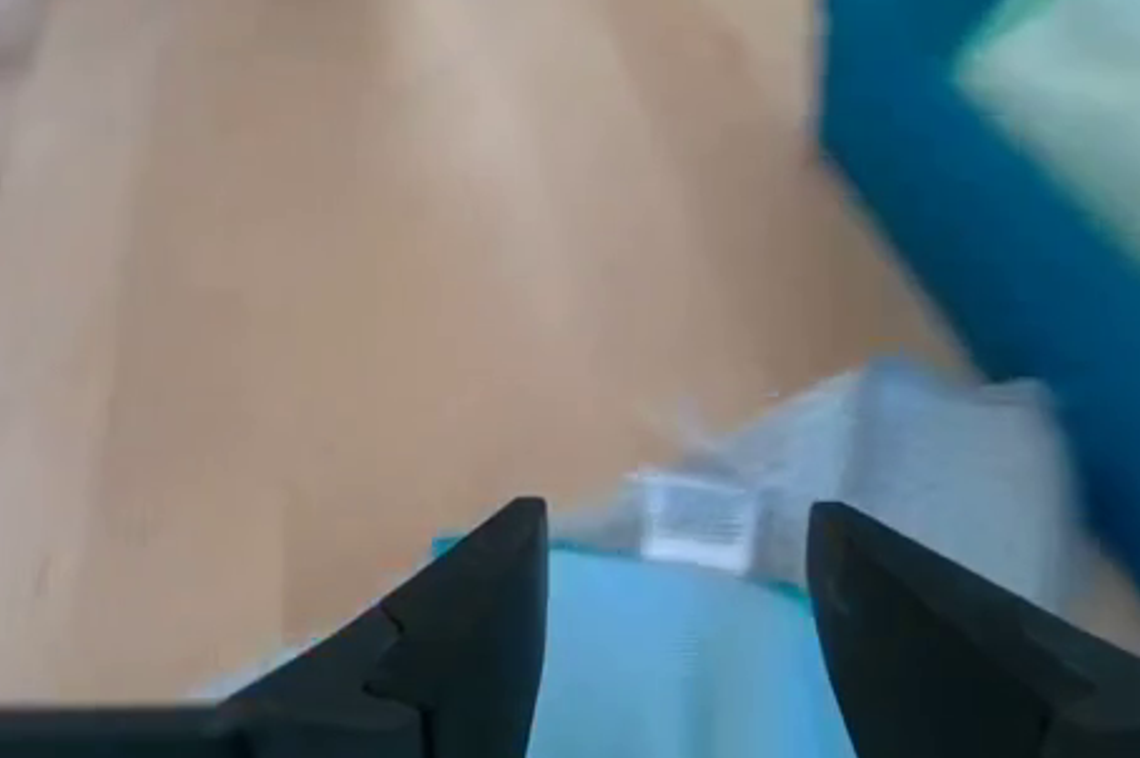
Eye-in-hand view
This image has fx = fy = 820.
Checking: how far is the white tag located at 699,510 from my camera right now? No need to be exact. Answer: Somewhere near 19 cm.
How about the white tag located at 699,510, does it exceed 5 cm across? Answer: No.
